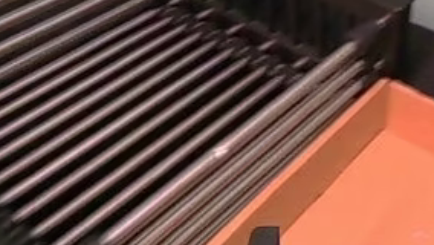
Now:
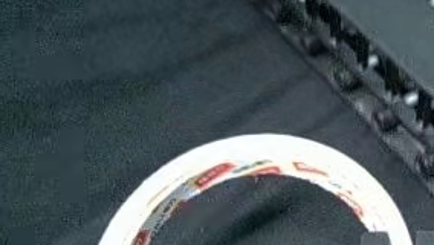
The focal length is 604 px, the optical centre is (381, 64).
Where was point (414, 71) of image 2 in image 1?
out of view
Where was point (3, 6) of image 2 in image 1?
out of view
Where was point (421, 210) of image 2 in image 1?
out of view
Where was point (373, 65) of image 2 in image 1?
out of view
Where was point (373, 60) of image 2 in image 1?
out of view
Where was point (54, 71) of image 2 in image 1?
out of view
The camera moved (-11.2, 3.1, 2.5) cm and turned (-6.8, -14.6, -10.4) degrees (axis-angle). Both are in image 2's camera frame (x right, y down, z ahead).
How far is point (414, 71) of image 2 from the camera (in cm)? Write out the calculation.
Same point in image 1: out of view, so can't triangulate
Estimated depth ≈ 20.5 cm
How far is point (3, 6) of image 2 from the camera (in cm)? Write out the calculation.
Same point in image 1: out of view, so can't triangulate
Estimated depth ≈ 35.9 cm
